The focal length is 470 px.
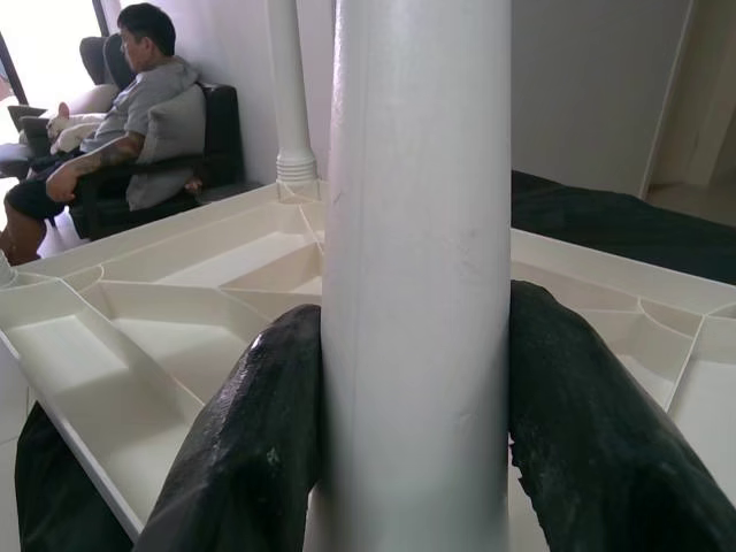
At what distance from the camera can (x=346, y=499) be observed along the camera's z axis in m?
0.075

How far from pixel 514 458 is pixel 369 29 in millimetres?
73

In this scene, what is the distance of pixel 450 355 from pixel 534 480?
0.022 metres

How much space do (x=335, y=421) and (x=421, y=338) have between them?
0.064ft

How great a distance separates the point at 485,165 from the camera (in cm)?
7.6

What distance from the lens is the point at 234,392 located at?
0.067 m

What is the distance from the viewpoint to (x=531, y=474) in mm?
70

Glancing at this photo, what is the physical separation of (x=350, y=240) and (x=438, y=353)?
23 millimetres

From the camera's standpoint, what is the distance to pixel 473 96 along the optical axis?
0.243ft

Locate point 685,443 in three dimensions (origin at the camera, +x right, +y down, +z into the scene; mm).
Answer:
(41, 22, 59)

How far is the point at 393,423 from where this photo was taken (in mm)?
72

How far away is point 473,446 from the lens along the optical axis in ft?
0.241

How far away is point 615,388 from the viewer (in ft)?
0.202

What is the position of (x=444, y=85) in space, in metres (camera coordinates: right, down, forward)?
(0.012, -0.029, 0.072)

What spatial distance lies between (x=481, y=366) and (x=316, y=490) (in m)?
0.035

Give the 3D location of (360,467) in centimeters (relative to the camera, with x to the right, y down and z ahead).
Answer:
(-0.1, 3.1, 7.4)

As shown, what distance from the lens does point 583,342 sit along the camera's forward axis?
6.8 centimetres
